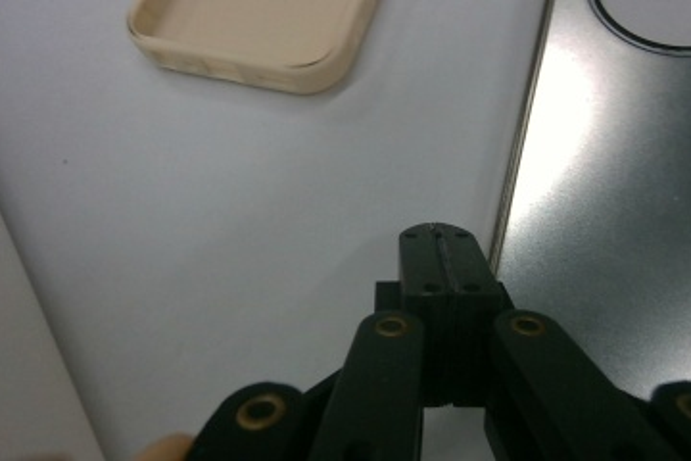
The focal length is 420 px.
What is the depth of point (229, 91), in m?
0.144
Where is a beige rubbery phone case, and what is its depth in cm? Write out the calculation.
Pixel: (271, 43)
Endpoints: (139, 47), (357, 47)
Span in the image = 357 - 139 = 218 px
Physical span ≈ 7.6 cm
Depth = focal length · physical span / span in the image = 420 · 7.6 / 218 = 14.6 cm
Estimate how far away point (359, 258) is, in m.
0.119
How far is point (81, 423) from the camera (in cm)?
11.0
